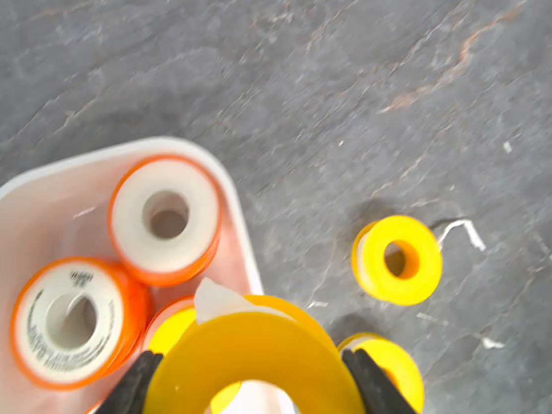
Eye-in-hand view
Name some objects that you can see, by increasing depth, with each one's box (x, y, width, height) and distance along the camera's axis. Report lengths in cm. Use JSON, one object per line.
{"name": "orange and white spool", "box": [10, 258, 141, 132], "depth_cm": 20.6}
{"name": "orange and white spool", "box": [108, 155, 114, 132], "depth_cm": 22.8}

